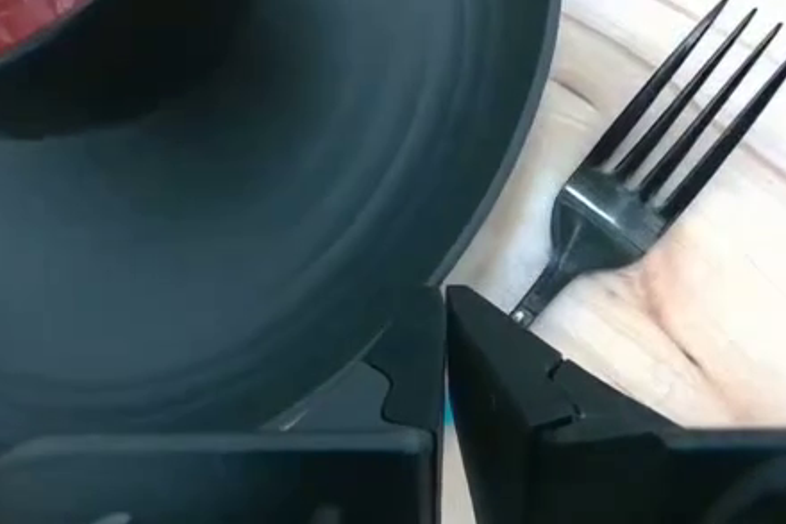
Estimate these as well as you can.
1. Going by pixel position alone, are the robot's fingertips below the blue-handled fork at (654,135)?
Yes.
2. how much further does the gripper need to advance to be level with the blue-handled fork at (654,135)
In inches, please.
Looks like 1.8 inches.
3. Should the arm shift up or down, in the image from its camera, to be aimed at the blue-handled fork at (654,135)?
It has to go up to point at the blue-handled fork at (654,135).
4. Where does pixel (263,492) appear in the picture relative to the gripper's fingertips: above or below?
Pixel (263,492) appears below the gripper's fingertips in the picture.
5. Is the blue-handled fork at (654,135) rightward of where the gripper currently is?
yes
